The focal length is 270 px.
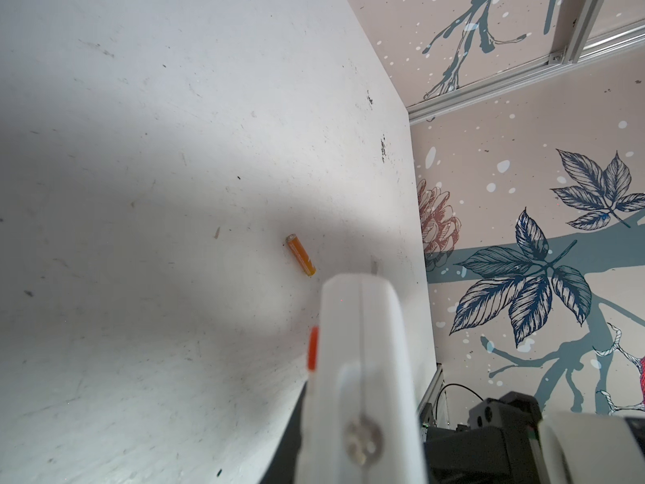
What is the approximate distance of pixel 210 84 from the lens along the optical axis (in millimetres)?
204

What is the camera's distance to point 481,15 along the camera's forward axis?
554 mm

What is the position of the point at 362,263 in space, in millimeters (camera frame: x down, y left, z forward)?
(28, -60, 392)

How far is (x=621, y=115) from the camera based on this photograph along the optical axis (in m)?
0.576

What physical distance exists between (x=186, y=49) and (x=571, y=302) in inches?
33.29

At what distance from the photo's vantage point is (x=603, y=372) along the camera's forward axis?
0.569 m

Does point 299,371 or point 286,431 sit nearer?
point 286,431

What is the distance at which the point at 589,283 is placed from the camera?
23.16 inches

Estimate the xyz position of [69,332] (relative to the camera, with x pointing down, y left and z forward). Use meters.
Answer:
(0.036, 0.107, 0.127)

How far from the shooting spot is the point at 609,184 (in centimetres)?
57.8

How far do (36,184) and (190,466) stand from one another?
0.152 meters

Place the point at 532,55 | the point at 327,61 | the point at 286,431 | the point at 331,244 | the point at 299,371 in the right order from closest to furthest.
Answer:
the point at 286,431 < the point at 299,371 < the point at 331,244 < the point at 327,61 < the point at 532,55

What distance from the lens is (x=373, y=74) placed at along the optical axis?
556 mm

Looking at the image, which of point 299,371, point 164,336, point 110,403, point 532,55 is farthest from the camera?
point 532,55

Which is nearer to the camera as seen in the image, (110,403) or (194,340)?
(110,403)

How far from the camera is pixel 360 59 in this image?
0.499 m

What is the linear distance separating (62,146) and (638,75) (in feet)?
3.309

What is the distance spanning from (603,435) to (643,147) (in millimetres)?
831

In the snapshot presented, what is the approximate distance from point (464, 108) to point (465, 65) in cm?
12.1

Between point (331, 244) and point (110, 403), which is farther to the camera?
point (331, 244)

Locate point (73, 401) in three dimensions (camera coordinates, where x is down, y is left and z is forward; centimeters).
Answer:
(6.3, 10.4, 12.6)

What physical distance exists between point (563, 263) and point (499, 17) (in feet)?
1.815

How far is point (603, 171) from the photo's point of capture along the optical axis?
0.586 m
